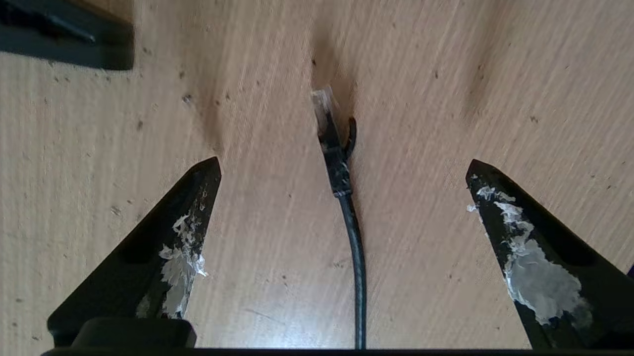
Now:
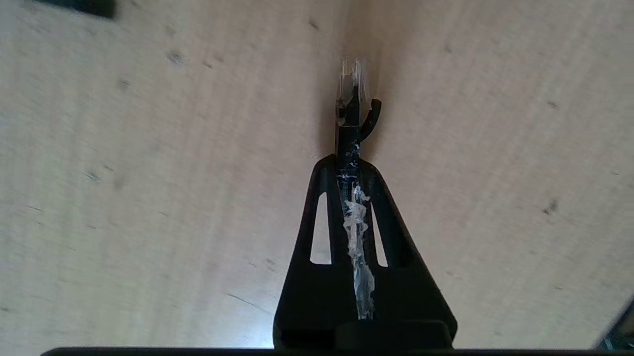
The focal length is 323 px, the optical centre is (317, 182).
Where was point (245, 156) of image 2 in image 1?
[256, 183]
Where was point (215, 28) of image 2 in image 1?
[222, 69]
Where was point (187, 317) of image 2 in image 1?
[208, 333]
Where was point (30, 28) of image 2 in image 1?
[53, 80]
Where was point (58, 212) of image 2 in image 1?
[83, 244]
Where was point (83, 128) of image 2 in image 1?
[104, 166]
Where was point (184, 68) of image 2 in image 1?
[195, 107]
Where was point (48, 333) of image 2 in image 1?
out of view
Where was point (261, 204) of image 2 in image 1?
[273, 225]
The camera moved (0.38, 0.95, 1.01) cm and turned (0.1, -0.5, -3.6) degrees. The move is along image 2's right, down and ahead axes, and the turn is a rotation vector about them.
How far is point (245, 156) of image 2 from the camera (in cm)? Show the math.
Match in image 1: (256, 183)
Lens distortion: small
Without the rotation = (256, 183) rotated by (-0.1, 0.5, 3.6) degrees = (259, 180)
Disparity in y = 180 - 156 = 24 px
Pixels from centre = 180 - 182 = -2 px
Depth = (focal length * move down - pixels from centre * move ahead) / disparity = (323 * 0.95 - (-2) * 1.01) / 24 = (306.85 - (-2.02)) / 24 = 308.87 / 24 = 12.9 cm
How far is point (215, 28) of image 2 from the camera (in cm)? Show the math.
Match in image 1: (222, 69)
Lens distortion: small
Without the rotation = (222, 69) rotated by (-0.1, 0.5, 3.6) degrees = (232, 64)
Disparity in y = 64 - 28 = 36 px
Pixels from centre = 64 - 182 = -118 px
Depth = (focal length * move down - pixels from centre * move ahead) / disparity = (323 * 0.95 - (-118) * 1.01) / 36 = (306.85 - (-119.18)) / 36 = 426.03 / 36 = 11.8 cm
